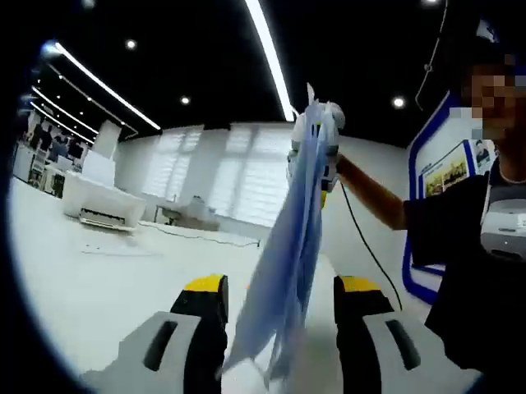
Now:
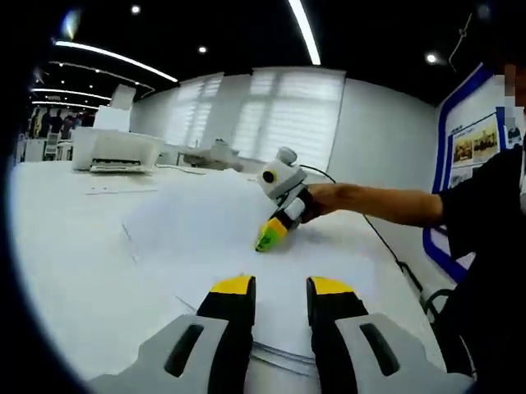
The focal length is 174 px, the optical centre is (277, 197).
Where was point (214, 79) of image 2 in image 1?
[195, 131]
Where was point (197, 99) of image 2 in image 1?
[177, 151]
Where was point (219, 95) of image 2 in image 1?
[198, 149]
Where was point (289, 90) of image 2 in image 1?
[264, 148]
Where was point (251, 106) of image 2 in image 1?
[228, 163]
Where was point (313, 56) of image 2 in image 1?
[287, 112]
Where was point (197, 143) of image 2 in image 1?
[175, 197]
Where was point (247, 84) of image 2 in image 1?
[225, 139]
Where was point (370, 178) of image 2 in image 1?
[344, 230]
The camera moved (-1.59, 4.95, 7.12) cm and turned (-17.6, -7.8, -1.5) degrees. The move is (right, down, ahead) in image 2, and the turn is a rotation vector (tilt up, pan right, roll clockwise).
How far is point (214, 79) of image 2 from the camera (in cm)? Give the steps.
Match in image 1: (195, 131)
Lens distortion: too large to triangulate
Depth ≈ 294.1 cm
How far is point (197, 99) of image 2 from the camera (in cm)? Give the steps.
Match in image 1: (177, 151)
Lens distortion: too large to triangulate
Depth ≈ 308.9 cm
